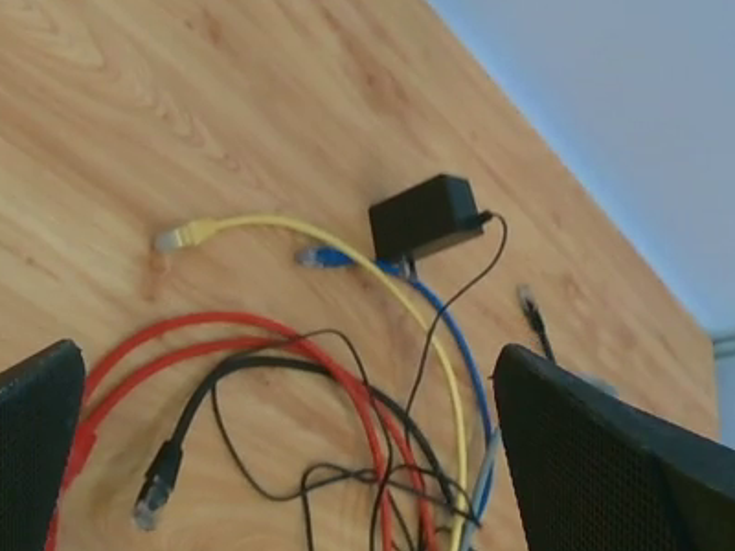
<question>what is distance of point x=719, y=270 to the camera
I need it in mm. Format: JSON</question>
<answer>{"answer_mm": 946}</answer>
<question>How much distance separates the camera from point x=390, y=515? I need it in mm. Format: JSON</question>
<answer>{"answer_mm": 452}</answer>
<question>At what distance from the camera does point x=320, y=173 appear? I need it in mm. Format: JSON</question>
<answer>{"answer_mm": 498}</answer>
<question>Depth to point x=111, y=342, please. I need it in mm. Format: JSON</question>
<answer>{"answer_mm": 343}</answer>
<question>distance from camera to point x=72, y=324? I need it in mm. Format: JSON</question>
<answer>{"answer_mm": 329}</answer>
